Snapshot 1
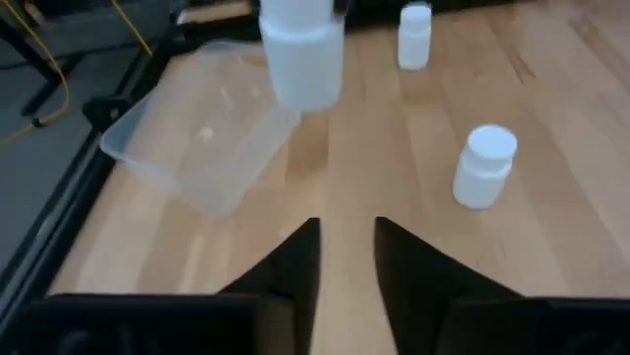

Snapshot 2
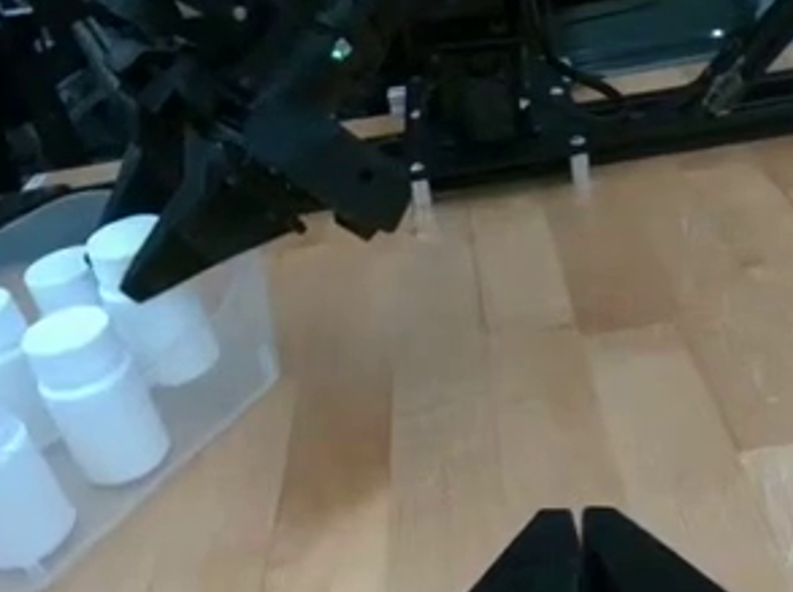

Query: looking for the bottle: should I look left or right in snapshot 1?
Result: right
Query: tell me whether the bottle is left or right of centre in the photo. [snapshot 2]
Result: left
